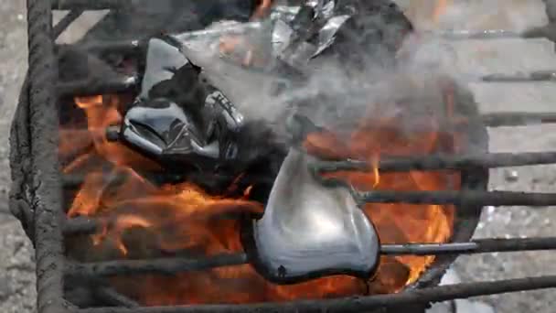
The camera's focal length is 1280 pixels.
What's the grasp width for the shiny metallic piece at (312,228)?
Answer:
Just about 120 mm.
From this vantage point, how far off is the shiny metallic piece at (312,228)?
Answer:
Estimated at 1198 mm.
